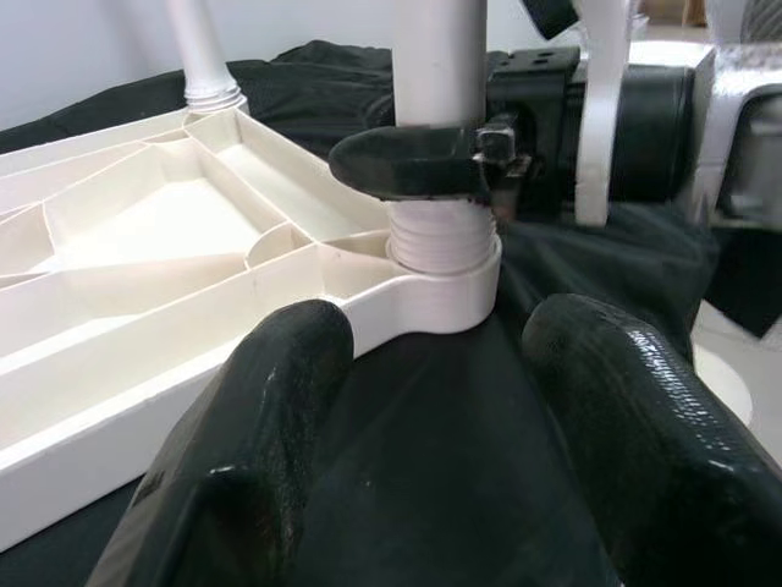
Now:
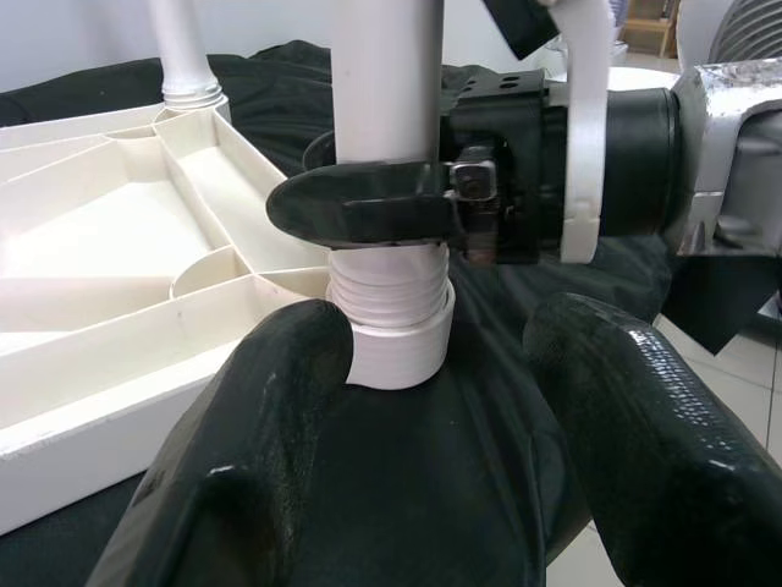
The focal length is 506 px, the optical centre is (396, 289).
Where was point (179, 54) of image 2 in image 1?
[199, 59]
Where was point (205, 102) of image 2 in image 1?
[227, 102]
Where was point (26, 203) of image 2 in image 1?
[84, 208]
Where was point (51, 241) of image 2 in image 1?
[113, 240]
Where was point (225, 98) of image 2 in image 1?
[244, 98]
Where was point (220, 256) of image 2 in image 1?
[280, 231]
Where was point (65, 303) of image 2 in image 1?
[144, 288]
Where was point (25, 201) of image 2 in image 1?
[82, 206]
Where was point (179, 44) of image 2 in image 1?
[199, 49]
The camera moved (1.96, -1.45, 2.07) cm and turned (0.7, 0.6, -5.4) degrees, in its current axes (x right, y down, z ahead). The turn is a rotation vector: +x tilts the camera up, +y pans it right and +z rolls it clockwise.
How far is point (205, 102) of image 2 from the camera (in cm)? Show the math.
In image 1: (227, 102)
Lens distortion: small
With the camera's turn undone = (227, 102) rotated by (-0.7, -0.6, 5.4) degrees = (240, 93)
Shift in x = 240 - 205 = 35 px
Pixels from centre = 240 - 396 = -156 px
Depth = (focal length * move right - pixels from centre * move ahead) / shift = (506 * 1.96 - (-156) * 2.07) / 35 = (991.76 - (-322.92)) / 35 = 1314.68 / 35 = 37.6 cm
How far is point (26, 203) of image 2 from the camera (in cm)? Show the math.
In image 1: (84, 208)
Lens distortion: small
With the camera's turn undone = (84, 208) rotated by (-0.7, -0.6, 5.4) degrees = (86, 184)
Shift in x = 86 - 26 = 60 px
Pixels from centre = 86 - 396 = -310 px
Depth = (focal length * move right - pixels from centre * move ahead) / shift = (506 * 1.96 - (-310) * 2.07) / 60 = (991.76 - (-641.7)) / 60 = 1633.46 / 60 = 27.2 cm
